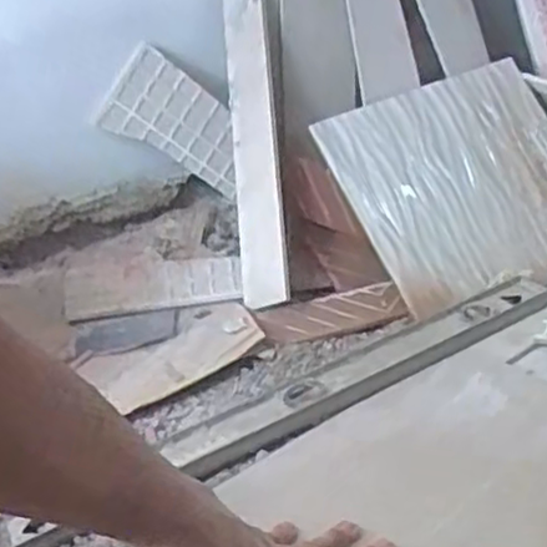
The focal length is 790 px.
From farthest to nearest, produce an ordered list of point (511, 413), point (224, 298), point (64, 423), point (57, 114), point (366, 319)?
point (57, 114)
point (224, 298)
point (366, 319)
point (511, 413)
point (64, 423)

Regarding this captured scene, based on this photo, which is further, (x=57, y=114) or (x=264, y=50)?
(x=57, y=114)

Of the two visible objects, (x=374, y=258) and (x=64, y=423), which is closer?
(x=64, y=423)

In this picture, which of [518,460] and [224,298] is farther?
[224,298]

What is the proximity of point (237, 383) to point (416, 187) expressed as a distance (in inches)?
13.11

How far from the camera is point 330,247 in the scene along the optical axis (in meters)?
1.02

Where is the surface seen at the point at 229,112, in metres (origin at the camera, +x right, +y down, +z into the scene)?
(-0.052, -0.207, 1.106)

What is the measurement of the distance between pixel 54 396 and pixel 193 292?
693mm

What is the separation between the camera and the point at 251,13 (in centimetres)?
106.5

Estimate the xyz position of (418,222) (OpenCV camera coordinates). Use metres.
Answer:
(0.174, -0.061, 0.954)

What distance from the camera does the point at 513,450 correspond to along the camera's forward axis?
67.2cm

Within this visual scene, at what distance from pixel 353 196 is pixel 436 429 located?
13.66 inches

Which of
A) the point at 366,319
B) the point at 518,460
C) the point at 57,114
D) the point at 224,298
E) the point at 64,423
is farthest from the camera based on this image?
the point at 57,114

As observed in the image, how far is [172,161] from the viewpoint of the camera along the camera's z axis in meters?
1.17

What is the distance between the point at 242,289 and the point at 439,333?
28.4 centimetres

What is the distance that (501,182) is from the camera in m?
1.00

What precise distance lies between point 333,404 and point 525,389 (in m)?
0.20

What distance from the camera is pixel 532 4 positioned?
1084 mm

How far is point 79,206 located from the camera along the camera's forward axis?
1186 millimetres

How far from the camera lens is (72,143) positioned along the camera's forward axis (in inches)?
46.00

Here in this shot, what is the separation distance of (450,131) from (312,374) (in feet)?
1.27

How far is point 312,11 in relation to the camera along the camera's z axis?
108.1 cm

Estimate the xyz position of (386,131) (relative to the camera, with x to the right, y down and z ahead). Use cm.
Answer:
(14.5, -17.7, 102.1)
